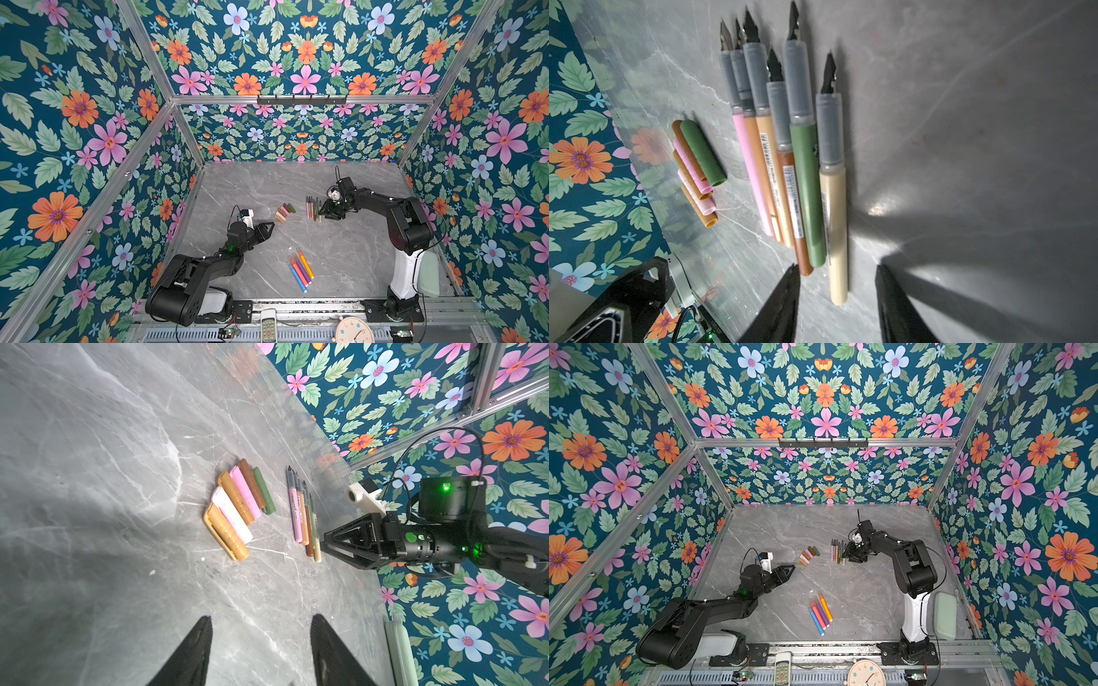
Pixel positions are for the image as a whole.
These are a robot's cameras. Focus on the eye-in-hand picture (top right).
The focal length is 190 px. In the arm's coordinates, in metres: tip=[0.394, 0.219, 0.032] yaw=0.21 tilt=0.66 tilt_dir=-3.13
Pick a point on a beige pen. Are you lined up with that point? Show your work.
Beige pen: pixel (834, 208)
Where the gripper would land if lowered vertically: (845, 261)
Error right in the image ≈ -0.003 m
Error up in the image ≈ 0.032 m
Image right, in the arm's axes = (cos(yaw), sin(yaw)) = (cos(0.21), sin(0.21)) = (0.978, 0.208)
Image up, in the arm's axes = (-sin(yaw), cos(yaw)) = (-0.208, 0.978)
Move = error right × image right + error up × image up = -0.003 × (0.978, 0.208) + 0.032 × (-0.208, 0.978) = (-0.010, 0.031) m
Goal = tip + move = (0.394, 0.219) + (-0.010, 0.031) = (0.384, 0.250) m
Distance to move = √((-0.010)² + 0.031²) = 0.033 m
Lined up (within 0.02 m)? 0.033 ≥ 0.02, so no
